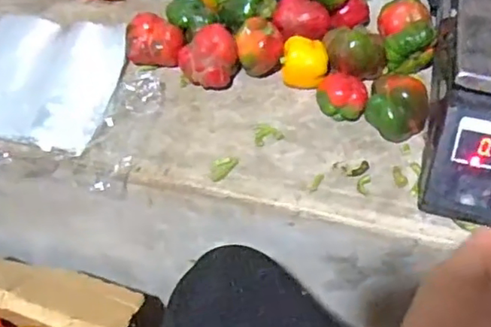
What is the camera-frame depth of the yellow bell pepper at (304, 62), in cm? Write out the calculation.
Edge pixels: (302, 36), (302, 89)
Actual size across the line of sight: about 5.9 cm
Size in the image = 89 - 36 = 53 px
Focal length: about 570 px
Depth = focal length * actual size / size in the image = 570 * 5.9 / 53 = 63.5 cm
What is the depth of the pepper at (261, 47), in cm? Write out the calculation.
Edge pixels: (258, 16), (258, 77)
Actual size across the line of sight: about 6.9 cm
Size in the image = 77 - 16 = 61 px
Depth = focal length * actual size / size in the image = 570 * 6.9 / 61 = 64.5 cm
